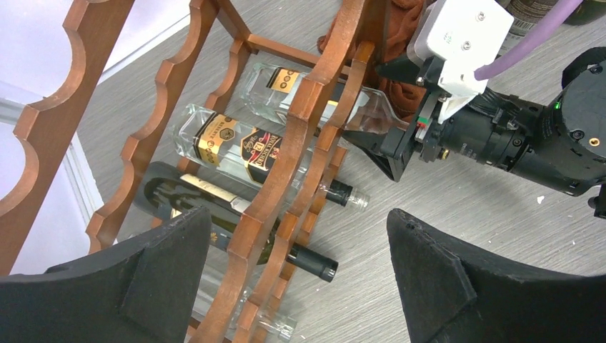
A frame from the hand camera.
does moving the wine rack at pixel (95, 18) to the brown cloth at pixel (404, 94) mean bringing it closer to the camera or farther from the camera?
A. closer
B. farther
B
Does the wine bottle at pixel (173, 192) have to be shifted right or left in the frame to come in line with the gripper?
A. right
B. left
A
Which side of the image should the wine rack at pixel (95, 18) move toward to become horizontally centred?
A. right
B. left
A
